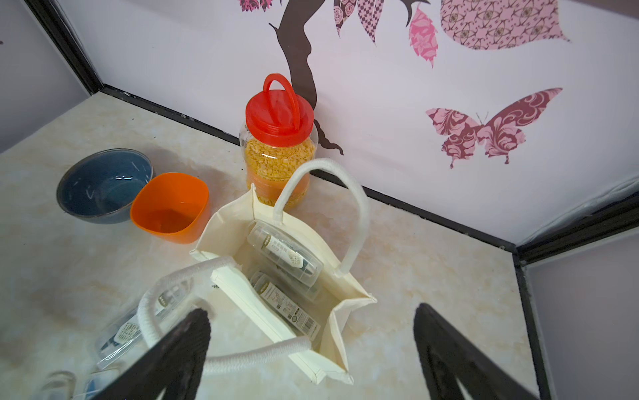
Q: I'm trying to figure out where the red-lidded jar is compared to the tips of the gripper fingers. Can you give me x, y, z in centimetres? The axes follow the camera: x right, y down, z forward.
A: (-5.0, -13.0, 23.8)
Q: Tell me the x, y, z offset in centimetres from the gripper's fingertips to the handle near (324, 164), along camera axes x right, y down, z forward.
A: (1.3, -7.7, 12.9)
